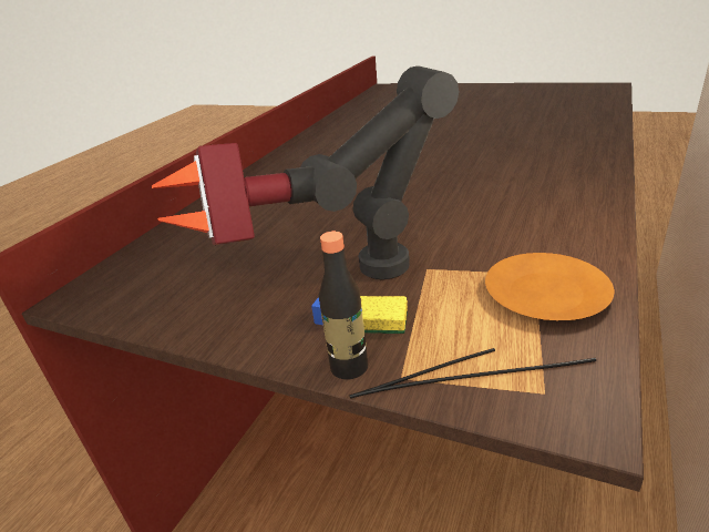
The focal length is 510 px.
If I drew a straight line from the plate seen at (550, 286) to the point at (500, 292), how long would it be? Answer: Roughly 9.5 cm
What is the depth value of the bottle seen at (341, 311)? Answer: Roughly 71.2 cm
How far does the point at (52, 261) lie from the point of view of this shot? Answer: Roughly 107.5 cm
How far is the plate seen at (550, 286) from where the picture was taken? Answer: Roughly 92.4 cm
